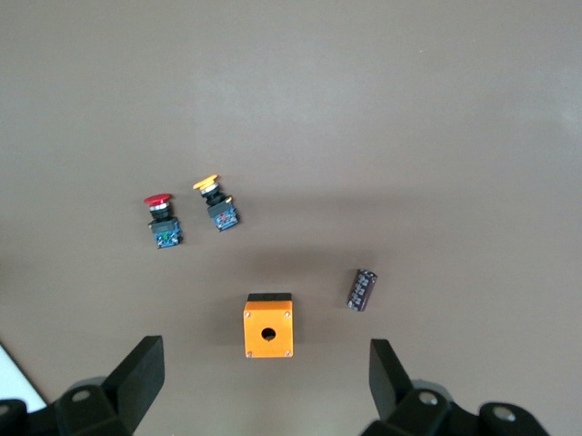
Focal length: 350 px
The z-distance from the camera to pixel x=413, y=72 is 0.51 metres.
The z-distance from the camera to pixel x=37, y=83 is 0.51 metres.
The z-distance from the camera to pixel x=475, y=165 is 0.54 metres.
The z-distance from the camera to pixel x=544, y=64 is 0.51 metres.
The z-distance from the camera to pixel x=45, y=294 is 0.57 metres.
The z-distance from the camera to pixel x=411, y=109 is 0.52 metres.
